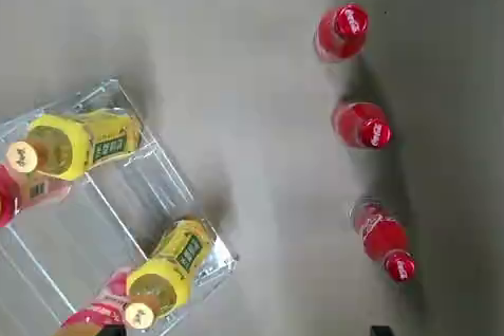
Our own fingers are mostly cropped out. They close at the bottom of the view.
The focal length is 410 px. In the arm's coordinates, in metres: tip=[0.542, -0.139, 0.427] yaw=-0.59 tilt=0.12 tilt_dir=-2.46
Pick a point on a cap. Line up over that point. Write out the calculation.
Cap: pixel (351, 24)
Spot straight below the gripper: (282, 163)
Error right in the picture ≈ 0.068 m
Error up in the picture ≈ 0.154 m
Picture right, in the arm's axes = (cos(yaw), sin(yaw)) = (cos(-0.59), sin(-0.59)) = (0.831, -0.556)
Picture up, in the arm's axes = (-sin(yaw), cos(yaw)) = (0.556, 0.831)
Move = error right × picture right + error up × picture up = 0.068 × (0.831, -0.556) + 0.154 × (0.556, 0.831) = (0.142, 0.090) m
Target = tip + move = (0.542, -0.139) + (0.142, 0.090) = (0.684, -0.049) m
Length of the move = √(0.142² + 0.090²) = 0.168 m
Lined up already (within 0.02 m)? 0.168 ≥ 0.02, so no
